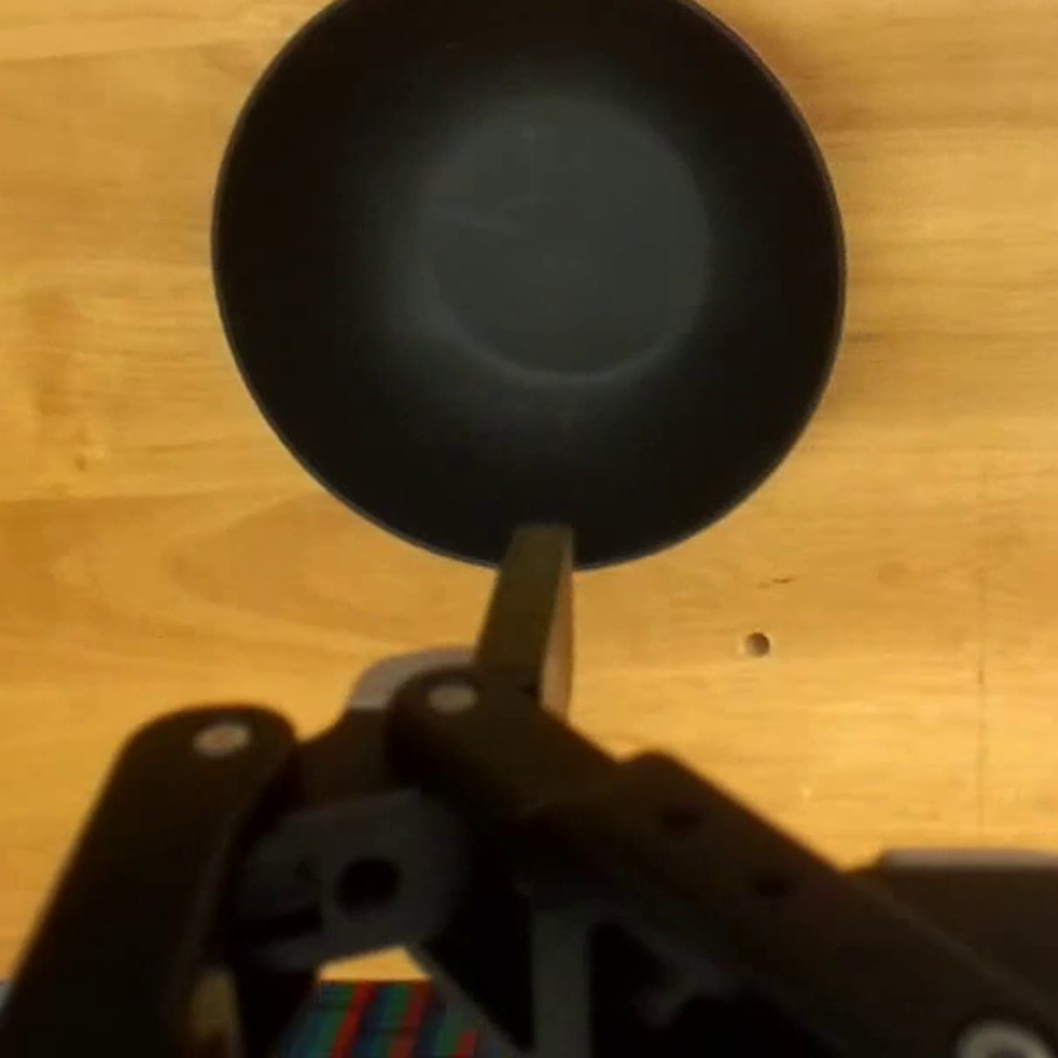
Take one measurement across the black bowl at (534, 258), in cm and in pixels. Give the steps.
Actual size ≈ 17.8 cm
Edge pixels: (213, 246), (843, 267)
Size in the image = sqrt((843 - 213)^2 + (267 - 246)^2) = 630 px
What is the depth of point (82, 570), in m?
0.482
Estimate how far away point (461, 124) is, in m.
0.403
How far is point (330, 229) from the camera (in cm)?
39.2
